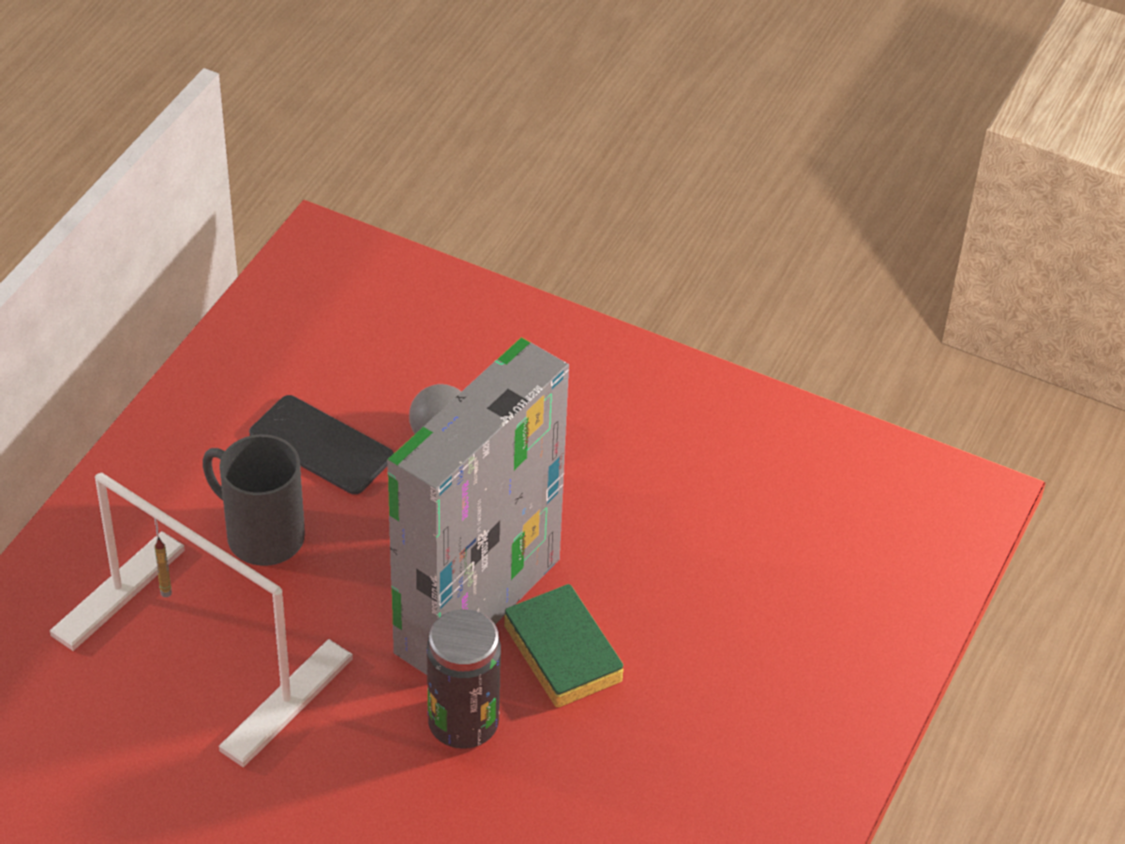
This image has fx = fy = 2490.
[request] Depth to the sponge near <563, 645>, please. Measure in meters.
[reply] About 2.43 m.
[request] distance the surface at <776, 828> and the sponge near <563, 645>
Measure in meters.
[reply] About 0.27 m.
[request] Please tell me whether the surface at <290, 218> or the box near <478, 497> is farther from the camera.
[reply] The surface at <290, 218>.
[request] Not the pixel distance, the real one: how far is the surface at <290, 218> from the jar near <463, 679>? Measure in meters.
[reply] About 0.77 m.
